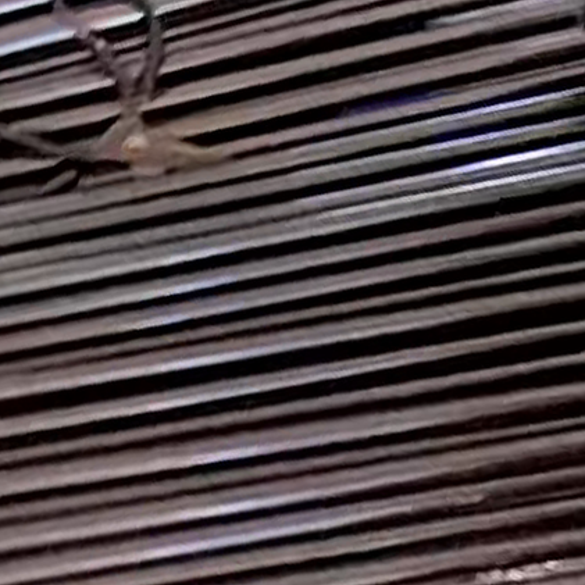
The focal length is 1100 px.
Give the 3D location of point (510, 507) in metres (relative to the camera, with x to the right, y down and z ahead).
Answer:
(0.096, 0.094, 0.511)

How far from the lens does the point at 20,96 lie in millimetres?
637

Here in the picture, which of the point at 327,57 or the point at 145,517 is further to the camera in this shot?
the point at 327,57

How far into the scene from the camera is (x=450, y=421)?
52.0cm

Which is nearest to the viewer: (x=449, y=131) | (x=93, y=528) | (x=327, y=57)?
(x=93, y=528)

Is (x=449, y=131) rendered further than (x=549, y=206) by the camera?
Yes

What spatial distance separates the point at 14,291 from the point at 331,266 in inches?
6.13

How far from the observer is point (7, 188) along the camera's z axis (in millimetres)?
608

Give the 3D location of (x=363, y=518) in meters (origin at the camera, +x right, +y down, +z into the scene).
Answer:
(0.031, 0.099, 0.508)

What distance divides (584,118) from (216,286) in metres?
0.220

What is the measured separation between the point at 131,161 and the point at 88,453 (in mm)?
180

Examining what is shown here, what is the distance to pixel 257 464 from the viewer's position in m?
0.513

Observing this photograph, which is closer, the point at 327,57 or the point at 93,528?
the point at 93,528

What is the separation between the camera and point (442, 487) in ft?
1.681

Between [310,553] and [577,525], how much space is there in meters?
0.118

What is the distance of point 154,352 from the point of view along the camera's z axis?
53.0cm

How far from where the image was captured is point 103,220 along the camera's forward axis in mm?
575

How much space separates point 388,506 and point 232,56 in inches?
11.56

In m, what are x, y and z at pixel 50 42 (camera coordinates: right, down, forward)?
(-0.145, -0.150, 0.645)

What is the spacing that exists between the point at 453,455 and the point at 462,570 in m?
0.049

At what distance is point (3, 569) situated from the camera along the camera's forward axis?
498mm

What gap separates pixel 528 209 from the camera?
1.779 ft

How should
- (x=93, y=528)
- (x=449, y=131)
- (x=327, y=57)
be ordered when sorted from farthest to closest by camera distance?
(x=327, y=57) > (x=449, y=131) > (x=93, y=528)
